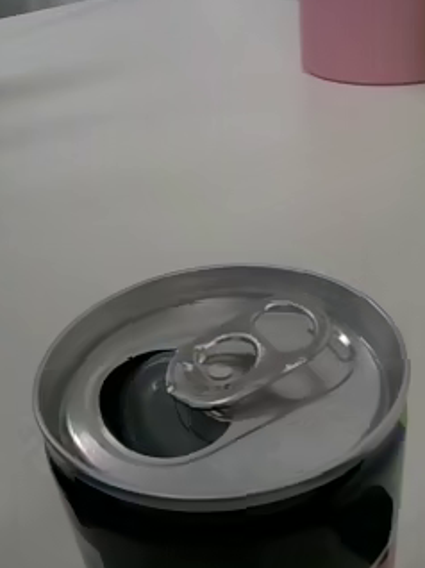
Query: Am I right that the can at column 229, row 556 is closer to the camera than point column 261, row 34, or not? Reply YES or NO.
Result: YES
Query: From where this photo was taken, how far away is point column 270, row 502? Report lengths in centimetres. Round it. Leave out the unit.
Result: 8
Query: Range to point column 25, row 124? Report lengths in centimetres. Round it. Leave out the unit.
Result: 55
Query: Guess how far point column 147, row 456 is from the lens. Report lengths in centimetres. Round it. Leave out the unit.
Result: 9
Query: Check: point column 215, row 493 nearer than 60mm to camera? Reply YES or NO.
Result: NO
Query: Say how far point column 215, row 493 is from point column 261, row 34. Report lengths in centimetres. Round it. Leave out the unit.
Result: 69
